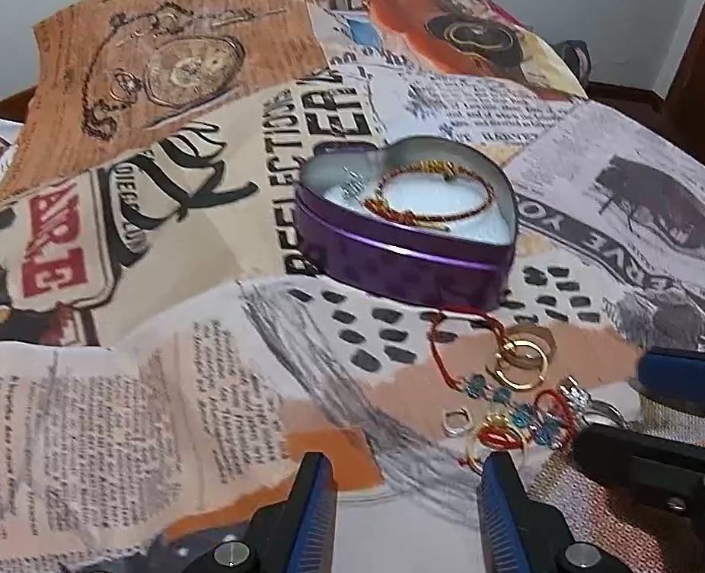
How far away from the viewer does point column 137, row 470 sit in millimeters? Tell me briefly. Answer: Estimated at 149 millimetres.
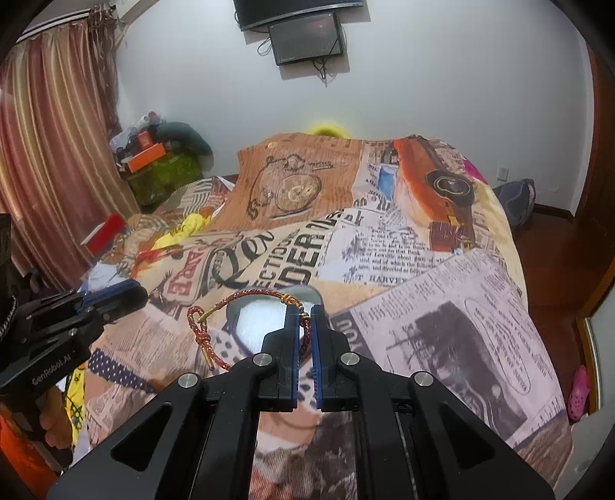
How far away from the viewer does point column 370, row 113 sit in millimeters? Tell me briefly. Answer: Estimated at 1198 millimetres.
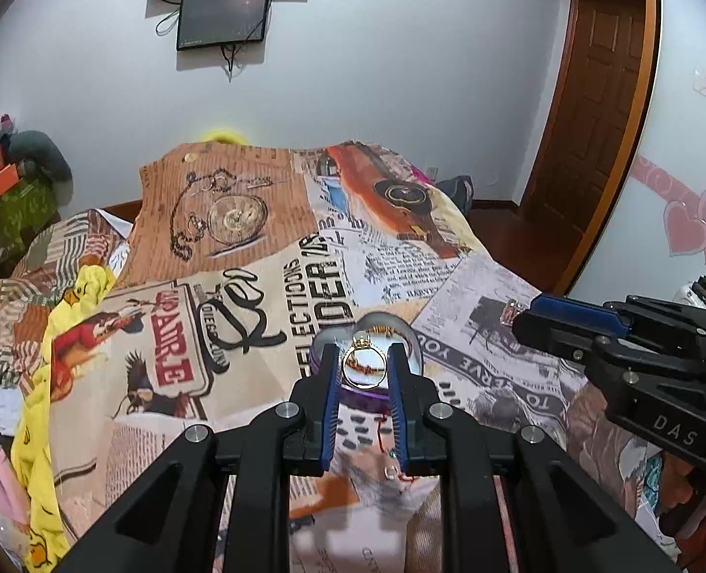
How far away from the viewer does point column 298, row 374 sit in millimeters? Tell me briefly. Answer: Estimated at 260 millimetres.
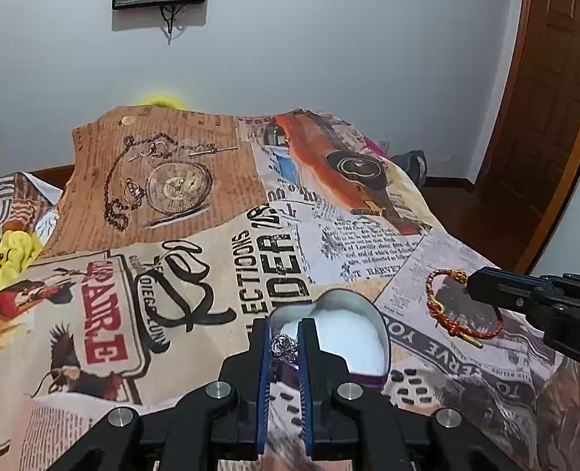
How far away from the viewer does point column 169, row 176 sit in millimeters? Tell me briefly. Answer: Estimated at 589 millimetres.
